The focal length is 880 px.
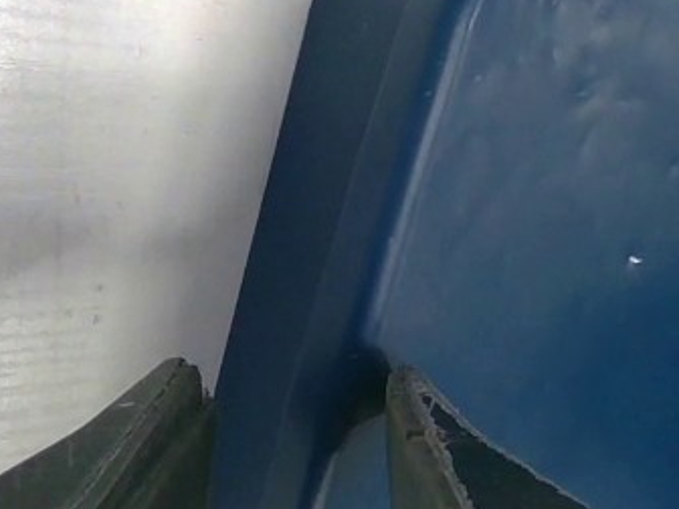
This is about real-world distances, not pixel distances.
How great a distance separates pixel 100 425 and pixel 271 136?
0.324ft

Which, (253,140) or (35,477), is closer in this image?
(35,477)

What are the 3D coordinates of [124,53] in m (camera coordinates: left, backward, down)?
(0.042, -0.169, -0.039)

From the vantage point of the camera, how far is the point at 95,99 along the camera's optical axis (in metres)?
0.169

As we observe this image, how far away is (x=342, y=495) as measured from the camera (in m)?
0.151

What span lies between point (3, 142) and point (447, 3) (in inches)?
3.34

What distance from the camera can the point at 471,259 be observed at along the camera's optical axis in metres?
0.152

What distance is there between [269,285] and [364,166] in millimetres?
45

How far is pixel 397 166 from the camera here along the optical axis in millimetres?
140

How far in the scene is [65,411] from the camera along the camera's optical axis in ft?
0.603

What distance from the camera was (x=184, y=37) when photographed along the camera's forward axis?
0.176 meters

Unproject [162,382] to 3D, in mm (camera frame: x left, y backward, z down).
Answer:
(26, -127, 19)

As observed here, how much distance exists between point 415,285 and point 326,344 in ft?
0.059

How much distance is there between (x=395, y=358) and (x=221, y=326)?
0.207 feet

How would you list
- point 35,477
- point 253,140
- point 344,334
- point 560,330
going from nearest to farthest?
point 35,477 → point 344,334 → point 560,330 → point 253,140

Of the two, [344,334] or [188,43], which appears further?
[188,43]

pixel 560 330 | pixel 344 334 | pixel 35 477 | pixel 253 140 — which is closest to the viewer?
pixel 35 477

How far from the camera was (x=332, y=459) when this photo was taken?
148mm

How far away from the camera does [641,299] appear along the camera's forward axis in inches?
7.05

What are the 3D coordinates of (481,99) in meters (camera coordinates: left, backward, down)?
(-0.023, -0.143, -0.025)

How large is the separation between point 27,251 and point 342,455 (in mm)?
74

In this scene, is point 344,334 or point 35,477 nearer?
point 35,477

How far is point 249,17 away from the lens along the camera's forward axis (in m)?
0.183
